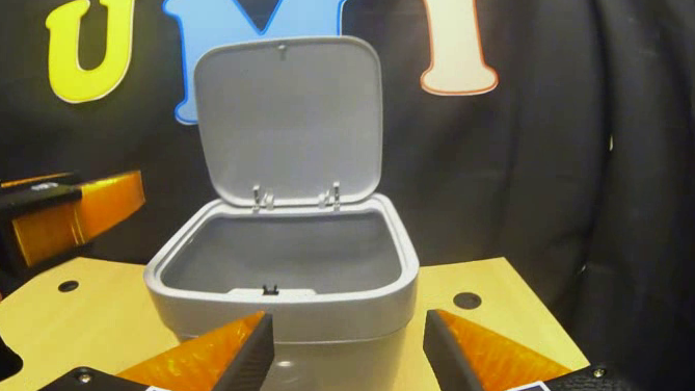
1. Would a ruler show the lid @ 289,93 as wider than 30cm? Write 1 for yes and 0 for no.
0
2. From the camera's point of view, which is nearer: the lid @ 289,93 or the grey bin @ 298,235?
the lid
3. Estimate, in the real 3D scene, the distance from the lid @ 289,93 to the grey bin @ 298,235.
17.5cm
